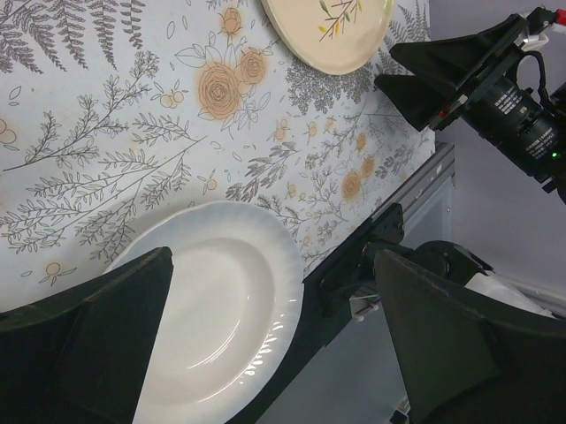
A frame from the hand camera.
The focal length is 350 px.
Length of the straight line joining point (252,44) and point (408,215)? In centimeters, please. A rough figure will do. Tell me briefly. Straight-line distance, point (252,44) to point (408,215): 39 centimeters.
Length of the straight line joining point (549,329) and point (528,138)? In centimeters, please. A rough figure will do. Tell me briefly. Straight-line distance, point (549,329) to point (528,138): 36 centimeters.
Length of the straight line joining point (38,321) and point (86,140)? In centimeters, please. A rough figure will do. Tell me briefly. Straight-line distance, point (38,321) to point (86,140): 19 centimeters.
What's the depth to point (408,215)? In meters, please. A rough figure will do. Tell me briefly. Measured from the camera, point (408,215) is 0.57 meters away.
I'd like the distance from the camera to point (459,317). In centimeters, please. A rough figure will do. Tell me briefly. Along the camera's viewing axis, point (459,317) is 8 centimeters out.
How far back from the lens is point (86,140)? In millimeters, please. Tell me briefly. Point (86,140) appears at a camera distance of 226 millimeters.
